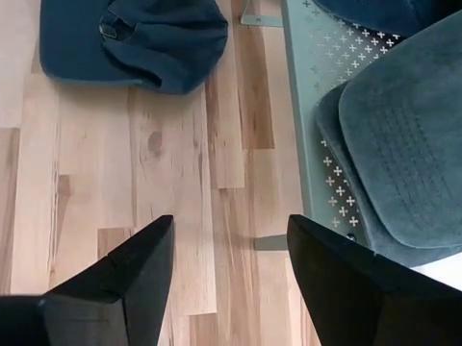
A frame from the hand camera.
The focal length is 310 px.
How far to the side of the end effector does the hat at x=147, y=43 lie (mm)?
left 82
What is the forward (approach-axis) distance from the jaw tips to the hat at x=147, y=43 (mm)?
320
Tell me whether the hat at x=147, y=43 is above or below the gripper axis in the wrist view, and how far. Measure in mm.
up 70
